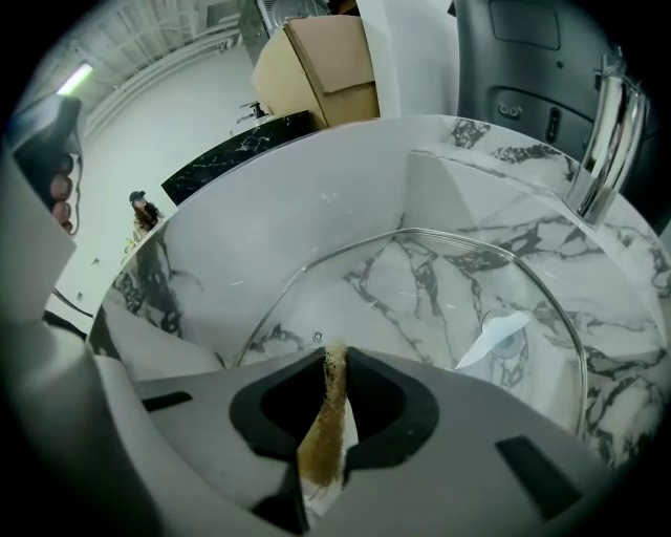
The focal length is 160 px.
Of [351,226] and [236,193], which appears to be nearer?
[236,193]

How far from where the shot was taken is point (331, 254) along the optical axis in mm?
180

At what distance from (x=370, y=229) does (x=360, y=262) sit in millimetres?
51

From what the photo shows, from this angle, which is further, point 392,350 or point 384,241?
point 384,241

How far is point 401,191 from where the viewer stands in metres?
0.188

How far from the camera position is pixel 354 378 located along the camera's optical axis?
86mm

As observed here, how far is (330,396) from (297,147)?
0.174 metres

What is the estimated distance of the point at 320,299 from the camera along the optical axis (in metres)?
0.202

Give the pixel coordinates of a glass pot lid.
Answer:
[441, 298]

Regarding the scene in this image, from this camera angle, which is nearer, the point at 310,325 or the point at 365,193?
the point at 365,193

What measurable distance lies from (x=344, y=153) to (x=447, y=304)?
193 millimetres

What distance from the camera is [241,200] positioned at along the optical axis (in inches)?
3.67

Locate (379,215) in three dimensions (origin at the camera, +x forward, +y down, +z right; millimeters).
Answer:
(191, -69, 53)

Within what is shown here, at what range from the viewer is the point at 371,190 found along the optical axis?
6.25 inches

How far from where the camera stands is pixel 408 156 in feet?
0.511

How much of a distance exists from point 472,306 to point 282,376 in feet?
0.687

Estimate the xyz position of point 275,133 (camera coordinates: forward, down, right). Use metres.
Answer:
(0.382, -0.422, -0.190)

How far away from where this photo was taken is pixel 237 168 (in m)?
0.081
